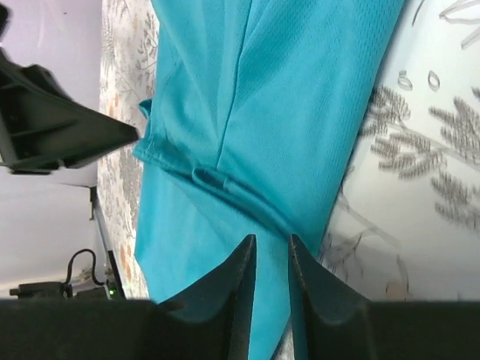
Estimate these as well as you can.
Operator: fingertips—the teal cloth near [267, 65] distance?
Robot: 8.2 cm
